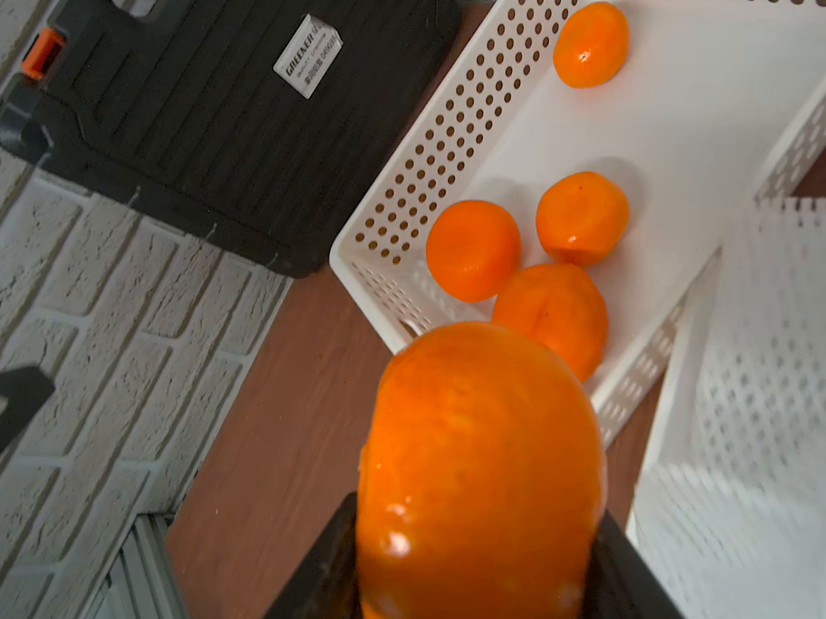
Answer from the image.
the orange at x=483, y=467 left-right offset relative to the gripper - 1 mm right
jaw alignment to the white basket at x=748, y=73 - 183 mm right, 73 mm up
remaining stroke from fingertips to the white basket at x=748, y=73 - 250 mm
